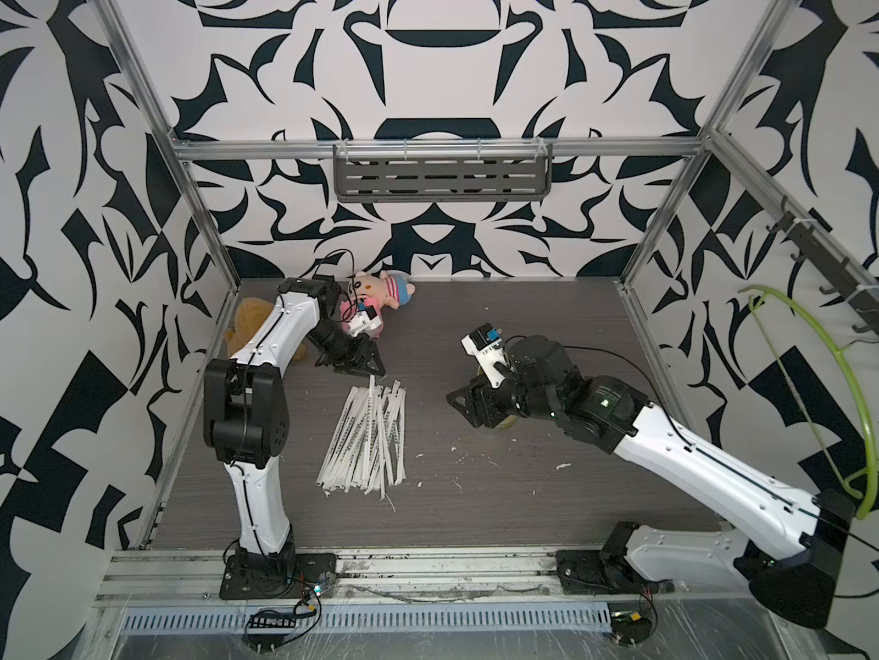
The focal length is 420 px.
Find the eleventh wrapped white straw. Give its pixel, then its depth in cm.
(400, 474), 86.6 cm
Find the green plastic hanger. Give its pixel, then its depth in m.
(850, 480), 0.614 m
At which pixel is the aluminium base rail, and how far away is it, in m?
(474, 577), 0.764 m
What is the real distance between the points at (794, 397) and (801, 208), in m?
0.325
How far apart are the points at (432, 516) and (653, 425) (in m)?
0.502
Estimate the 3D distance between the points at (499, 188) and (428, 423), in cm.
56.1
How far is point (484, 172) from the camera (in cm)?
100.9
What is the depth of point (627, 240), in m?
1.171
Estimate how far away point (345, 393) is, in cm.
98.9
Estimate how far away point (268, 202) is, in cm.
107.1
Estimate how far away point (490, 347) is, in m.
0.623
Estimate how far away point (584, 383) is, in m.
0.556
